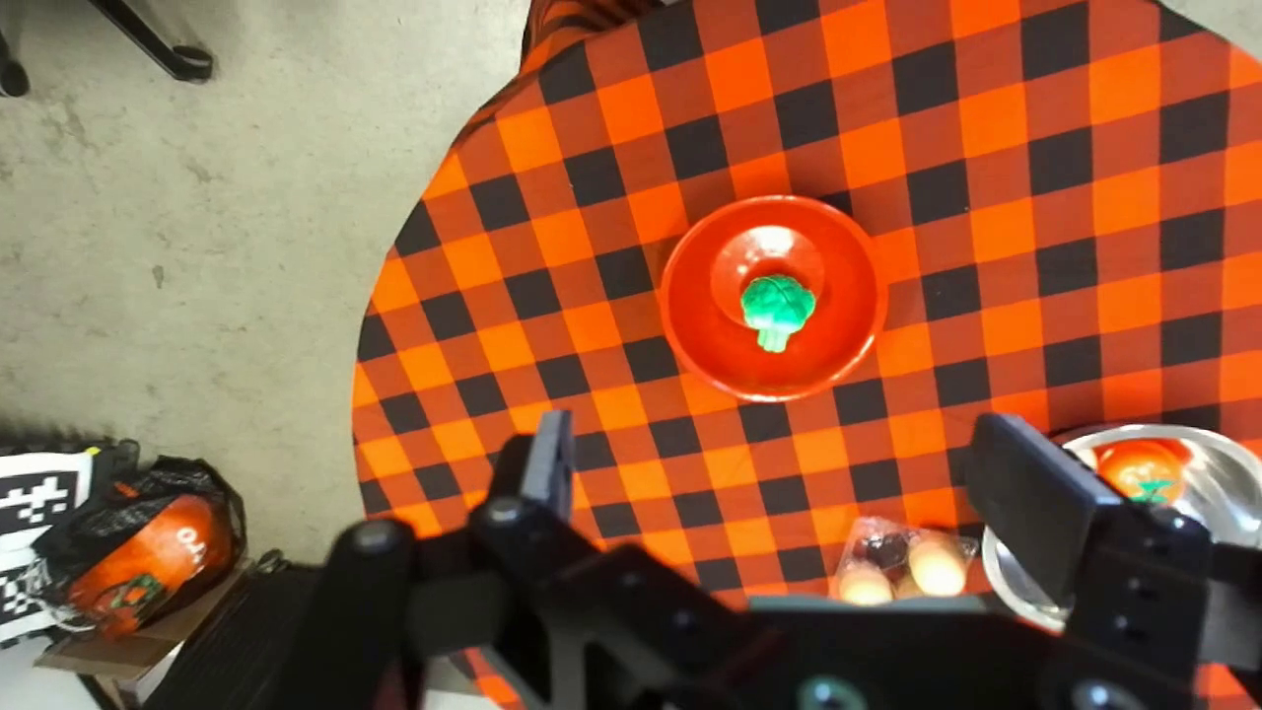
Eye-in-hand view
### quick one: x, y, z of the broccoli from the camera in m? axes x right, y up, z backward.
[0.108, 0.037, -0.538]

